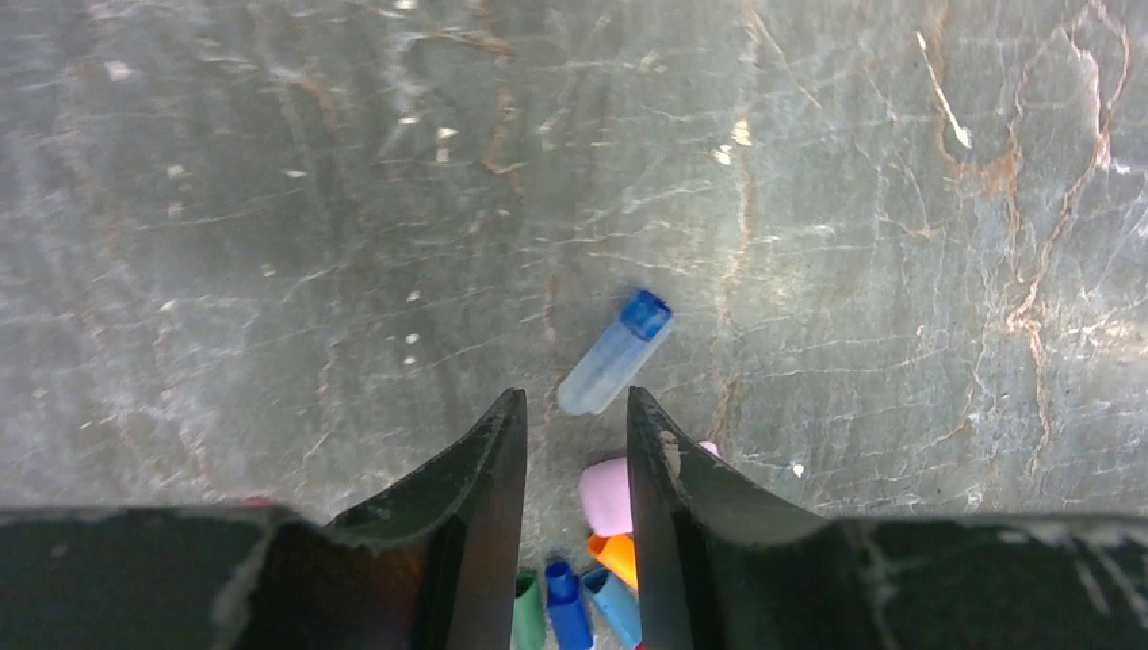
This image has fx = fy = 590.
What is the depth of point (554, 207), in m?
0.162
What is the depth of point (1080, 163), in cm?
15.9
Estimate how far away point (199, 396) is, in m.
0.183
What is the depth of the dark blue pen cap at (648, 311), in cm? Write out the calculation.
Physical size ≈ 1.3 cm
Opposite edges: (629, 330), (660, 300)
Apparent size = sqrt((660 - 629)^2 + (330 - 300)^2) = 43 px
Distance from the camera = focal length * physical size / apparent size = 590 * 1.3 / 43 = 17.8 cm
